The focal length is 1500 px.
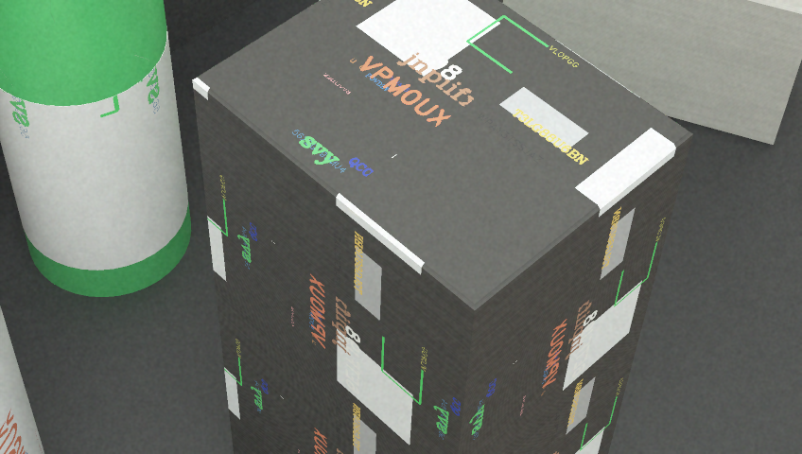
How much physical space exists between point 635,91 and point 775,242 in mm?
78

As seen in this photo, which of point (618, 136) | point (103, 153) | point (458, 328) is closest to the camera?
point (458, 328)

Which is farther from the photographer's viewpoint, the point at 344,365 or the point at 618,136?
the point at 344,365

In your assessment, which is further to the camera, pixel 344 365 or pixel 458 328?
pixel 344 365

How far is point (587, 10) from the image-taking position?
0.539 metres

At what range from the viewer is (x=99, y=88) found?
1.415ft

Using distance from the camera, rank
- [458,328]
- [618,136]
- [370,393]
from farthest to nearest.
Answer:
[370,393] → [618,136] → [458,328]

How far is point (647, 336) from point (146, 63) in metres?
0.189

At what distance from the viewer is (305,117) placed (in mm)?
325

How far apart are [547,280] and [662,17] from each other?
0.240m

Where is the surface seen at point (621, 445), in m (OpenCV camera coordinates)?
(0.070, 0.069, 0.475)

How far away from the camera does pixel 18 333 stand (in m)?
0.495

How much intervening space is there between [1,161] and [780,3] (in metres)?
0.279

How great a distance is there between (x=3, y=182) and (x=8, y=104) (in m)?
0.101

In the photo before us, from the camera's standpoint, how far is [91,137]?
0.445 m

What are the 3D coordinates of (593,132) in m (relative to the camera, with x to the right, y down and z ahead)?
(0.042, -0.020, 0.324)

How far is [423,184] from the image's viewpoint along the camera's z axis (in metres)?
0.314

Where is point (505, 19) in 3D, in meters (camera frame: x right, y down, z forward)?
(0.024, -0.048, 0.346)

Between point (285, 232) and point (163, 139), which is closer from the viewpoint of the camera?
point (285, 232)

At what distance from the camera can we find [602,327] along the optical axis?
14.15 inches

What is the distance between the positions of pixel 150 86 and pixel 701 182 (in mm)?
210

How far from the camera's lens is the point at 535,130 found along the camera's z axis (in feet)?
1.064

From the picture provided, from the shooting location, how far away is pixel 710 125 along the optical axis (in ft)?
1.837
